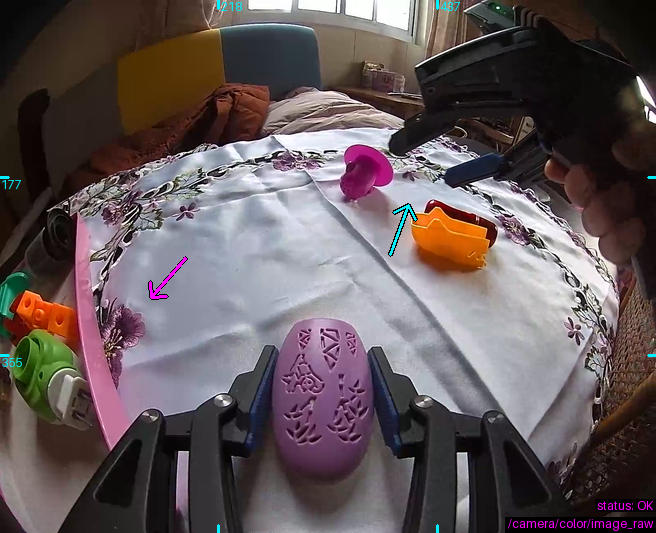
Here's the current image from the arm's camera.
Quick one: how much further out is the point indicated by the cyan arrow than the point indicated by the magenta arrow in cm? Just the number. 9.8
